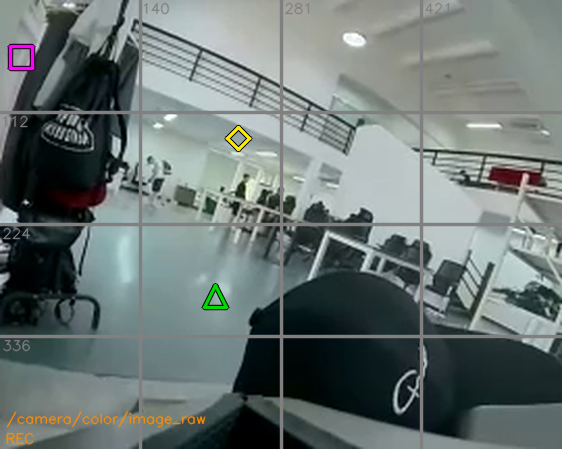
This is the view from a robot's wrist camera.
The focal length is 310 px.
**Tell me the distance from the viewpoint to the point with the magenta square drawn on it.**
1.29 m

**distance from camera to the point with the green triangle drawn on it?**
2.41 m

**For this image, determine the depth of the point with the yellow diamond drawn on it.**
7.46 m

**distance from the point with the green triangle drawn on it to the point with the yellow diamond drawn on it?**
5.75 m

